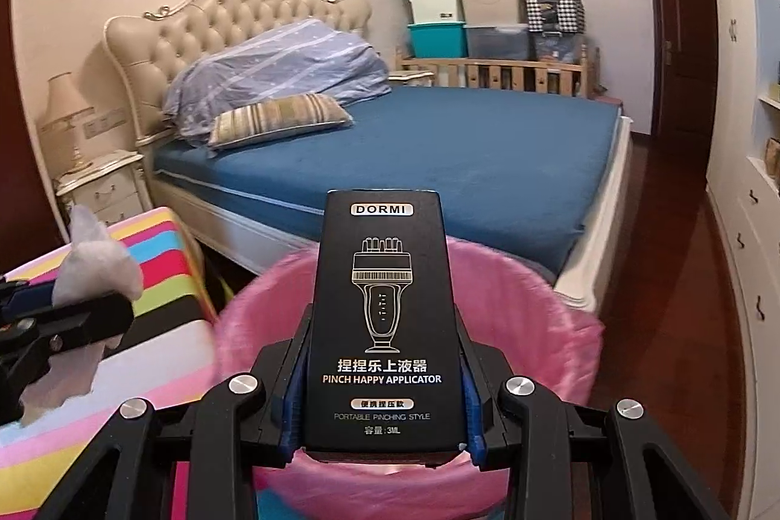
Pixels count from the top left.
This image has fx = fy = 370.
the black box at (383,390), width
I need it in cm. 3.5 cm
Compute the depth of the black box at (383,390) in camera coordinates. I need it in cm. 7.7 cm
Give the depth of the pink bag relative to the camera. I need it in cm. 28.5 cm
